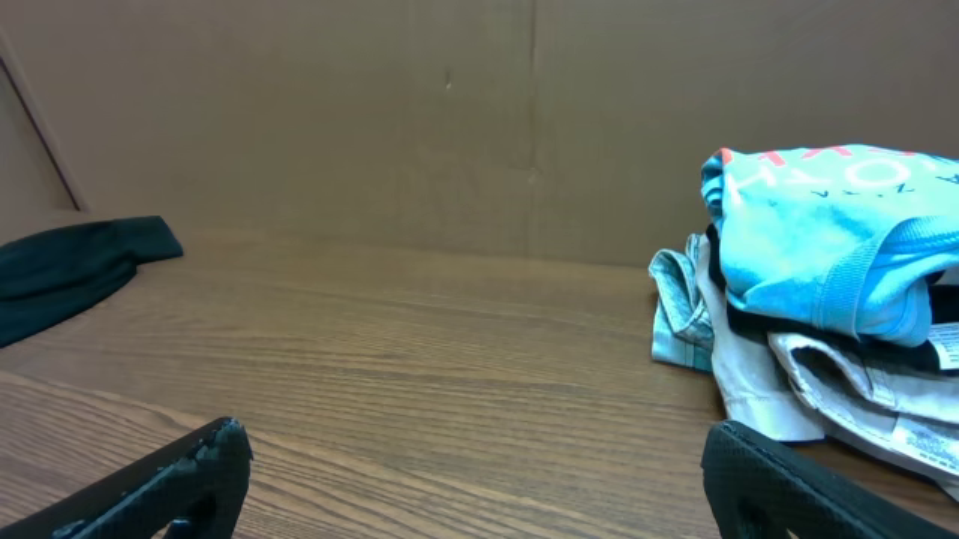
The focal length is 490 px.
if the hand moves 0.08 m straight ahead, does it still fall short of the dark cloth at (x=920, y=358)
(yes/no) yes
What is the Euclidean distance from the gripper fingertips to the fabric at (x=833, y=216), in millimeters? 317
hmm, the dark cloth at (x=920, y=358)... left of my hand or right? right
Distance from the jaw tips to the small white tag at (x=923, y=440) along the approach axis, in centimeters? 14.7
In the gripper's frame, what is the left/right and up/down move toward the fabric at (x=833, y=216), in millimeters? 226 to the right, 26 down
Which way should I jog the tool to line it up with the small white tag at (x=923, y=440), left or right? right
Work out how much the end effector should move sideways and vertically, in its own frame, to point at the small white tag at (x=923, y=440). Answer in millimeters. 264 to the right, 140 down
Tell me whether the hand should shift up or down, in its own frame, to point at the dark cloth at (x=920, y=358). down
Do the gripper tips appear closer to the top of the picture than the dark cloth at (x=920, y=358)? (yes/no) no
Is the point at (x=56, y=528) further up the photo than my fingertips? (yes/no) no
